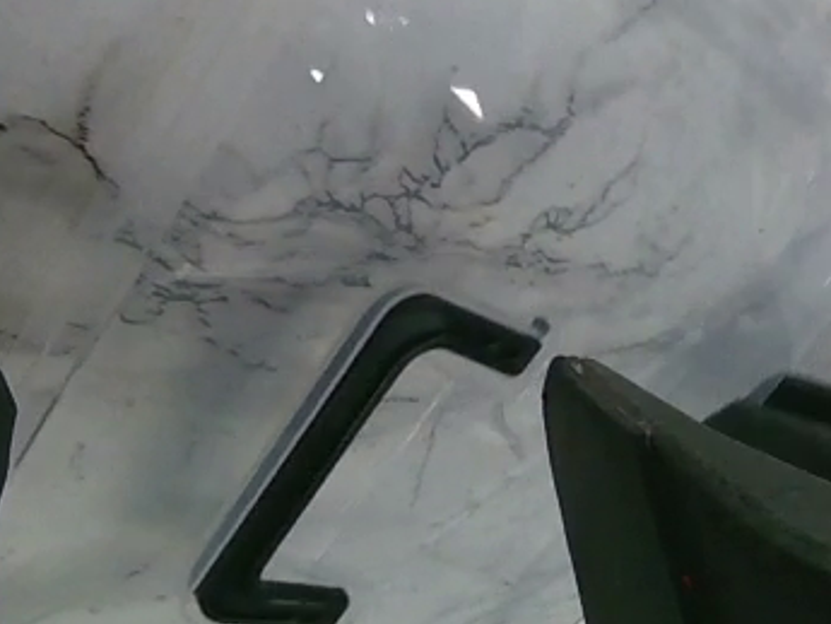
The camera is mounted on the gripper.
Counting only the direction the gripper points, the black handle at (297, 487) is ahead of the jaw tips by 0.2 inches.
